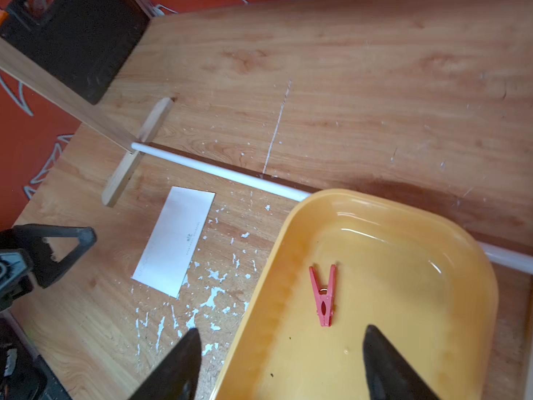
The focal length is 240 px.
how far do I still have to push forward to be even with the loose postcard near (177,239)
No need to be exact.
Close to 24 cm.
In the left-right direction, how far is the loose postcard near (177,239) from the fingers? No need to be exact.
Close to 16 cm to the left.
